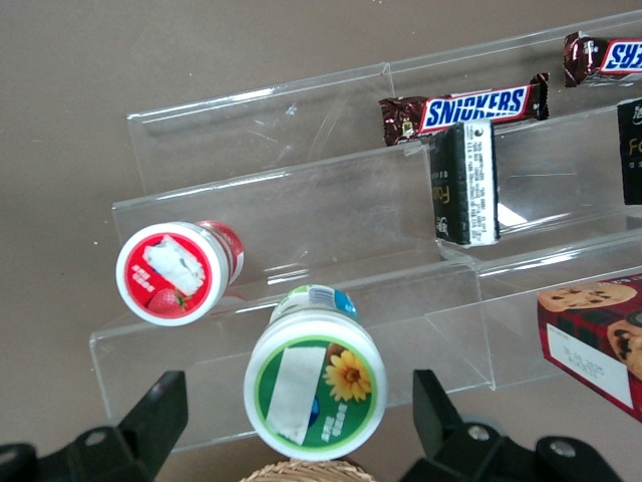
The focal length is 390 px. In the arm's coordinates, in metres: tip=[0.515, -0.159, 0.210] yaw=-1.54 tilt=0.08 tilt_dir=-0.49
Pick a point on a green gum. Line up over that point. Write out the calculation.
Green gum: at (316, 384)
Spot straight below the gripper: (301, 374)
Error right in the picture: about 0.006 m
Error up in the picture: about 0.002 m
Picture right, in the arm's axes = (cos(yaw), sin(yaw)) = (cos(-1.54), sin(-1.54)) = (0.031, -1.000)
Picture up, in the arm's axes = (-sin(yaw), cos(yaw)) = (1.000, 0.031)
Move = error right * picture right + error up * picture up = 0.006 * (0.031, -1.000) + 0.002 * (1.000, 0.031) = (0.002, -0.006) m
New position = tip + move = (0.515, -0.159) + (0.002, -0.006) = (0.517, -0.165) m
Length of the move = sqrt(0.002^2 + (-0.006)^2) = 0.006 m
Lined up to begin with (within 0.02 m)? 0.006 < 0.02, so yes
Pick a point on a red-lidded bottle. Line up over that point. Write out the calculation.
Red-lidded bottle: at (176, 269)
Spot straight below the gripper: (301, 374)
Error right in the picture: about -0.066 m
Error up in the picture: about 0.038 m
Picture right, in the arm's axes = (cos(yaw), sin(yaw)) = (cos(-1.54), sin(-1.54)) = (0.031, -1.000)
Picture up, in the arm's axes = (-sin(yaw), cos(yaw)) = (1.000, 0.031)
Move = error right * picture right + error up * picture up = -0.066 * (0.031, -1.000) + 0.038 * (1.000, 0.031) = (0.036, 0.067) m
New position = tip + move = (0.515, -0.159) + (0.036, 0.067) = (0.551, -0.092) m
Length of the move = sqrt(0.036^2 + 0.067^2) = 0.076 m
Lined up to begin with (within 0.02 m)? 0.076 >= 0.02, so no
